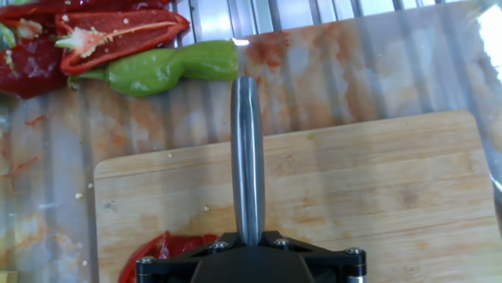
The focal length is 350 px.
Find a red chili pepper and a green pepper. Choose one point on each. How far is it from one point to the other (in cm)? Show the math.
Red chili pepper: pixel (32, 77), depth ≈ 32.3 cm
Green pepper: pixel (145, 74), depth ≈ 32.3 cm
Offset in the image plane ≈ 10.3 cm
Depth offset = 32.3 − 32.3 = 0.0 cm
Straight-line distance = √(offset in the image plane² + depth offset²) = √(10.3² + 0.0²) = 10.3 cm
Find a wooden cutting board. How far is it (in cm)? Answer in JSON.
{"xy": [379, 185], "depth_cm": 30.1}
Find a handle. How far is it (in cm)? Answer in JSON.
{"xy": [248, 179], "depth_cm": 15.9}
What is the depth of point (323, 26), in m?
0.349
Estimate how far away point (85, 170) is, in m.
0.339
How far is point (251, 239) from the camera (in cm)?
15.2
